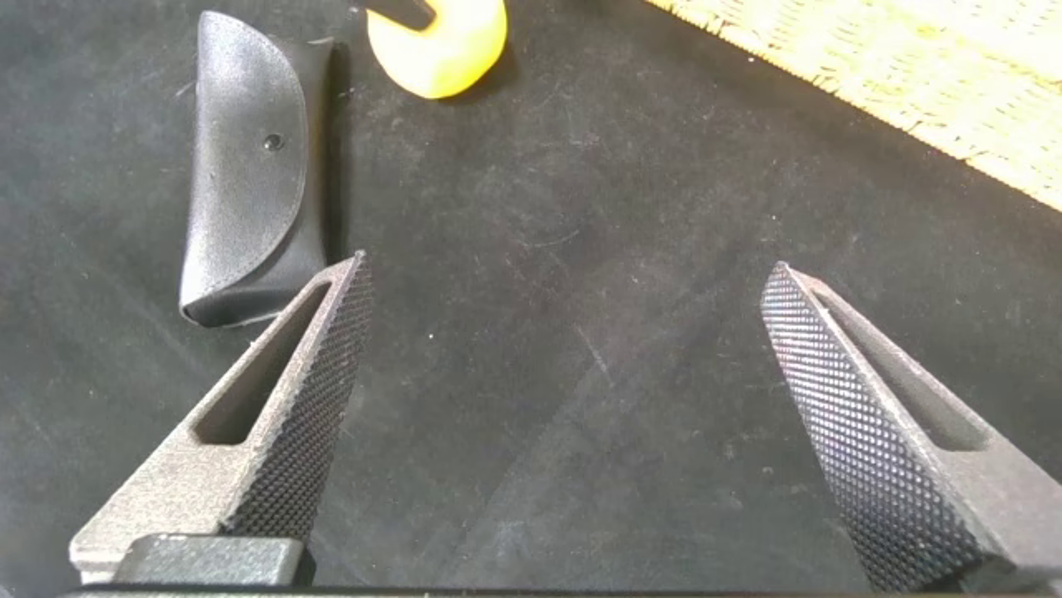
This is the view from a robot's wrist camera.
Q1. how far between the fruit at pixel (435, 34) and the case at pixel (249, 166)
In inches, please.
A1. approx 4.6 inches

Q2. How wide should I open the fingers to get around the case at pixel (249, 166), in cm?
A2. Probably around 6.4 centimetres.

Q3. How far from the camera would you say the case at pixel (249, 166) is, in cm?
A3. Depth: 27.5 centimetres.

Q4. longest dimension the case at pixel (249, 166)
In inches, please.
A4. close to 6.2 inches

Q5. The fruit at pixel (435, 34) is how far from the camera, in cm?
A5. 26.8 centimetres or so.

